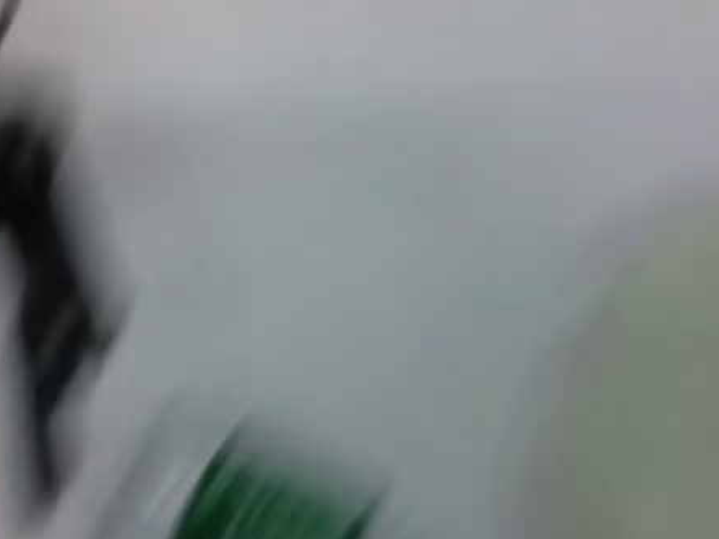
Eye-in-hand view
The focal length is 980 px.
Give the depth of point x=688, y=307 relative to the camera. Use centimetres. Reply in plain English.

Roughly 43.6 centimeters from the viewpoint.

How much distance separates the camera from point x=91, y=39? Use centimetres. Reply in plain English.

It's about 49.6 centimeters away.

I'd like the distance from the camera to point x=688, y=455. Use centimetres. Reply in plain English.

About 39.5 centimeters.

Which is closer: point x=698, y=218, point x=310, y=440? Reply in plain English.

Going with point x=310, y=440.

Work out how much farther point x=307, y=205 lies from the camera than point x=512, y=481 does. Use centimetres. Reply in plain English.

Point x=307, y=205 is farther by 6.7 centimeters.

